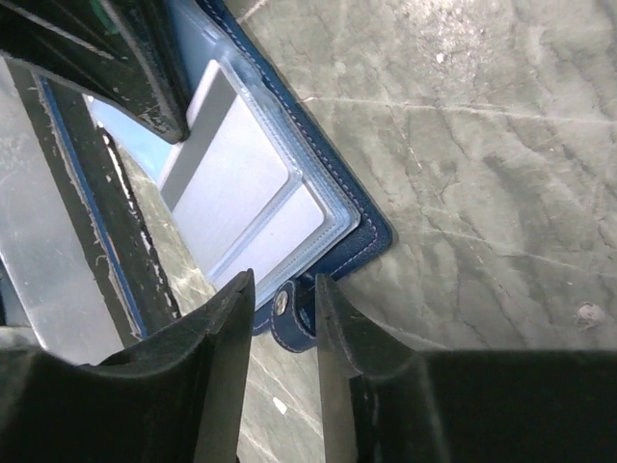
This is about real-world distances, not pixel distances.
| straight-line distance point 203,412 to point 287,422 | 0.167 metres |
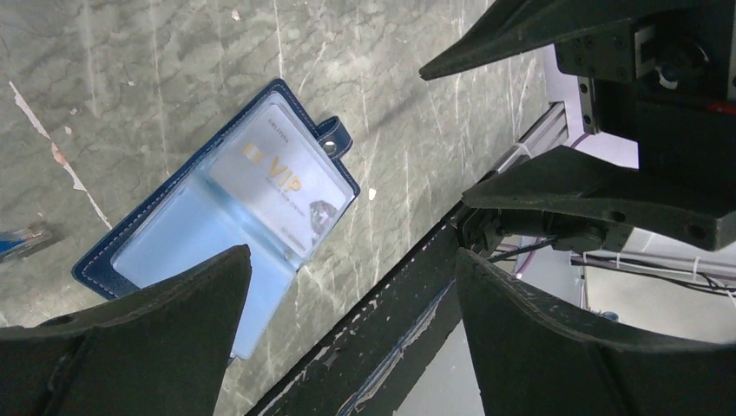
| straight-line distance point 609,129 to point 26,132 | 0.290 metres |
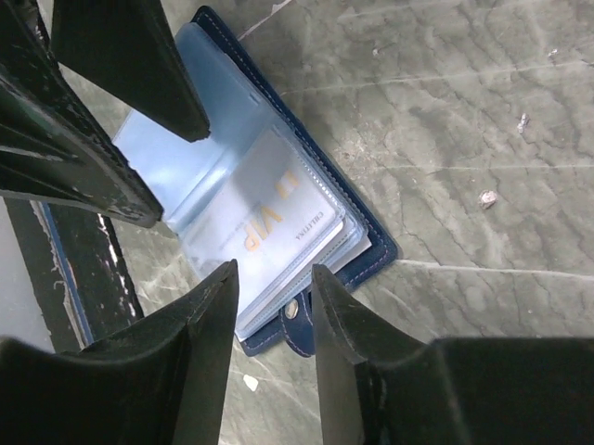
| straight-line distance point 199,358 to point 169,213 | 0.161 metres |
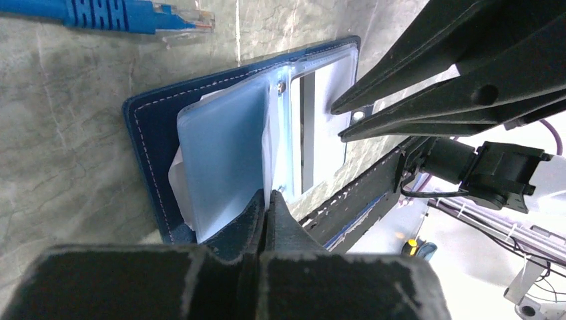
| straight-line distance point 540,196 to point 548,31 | 0.338 metres |
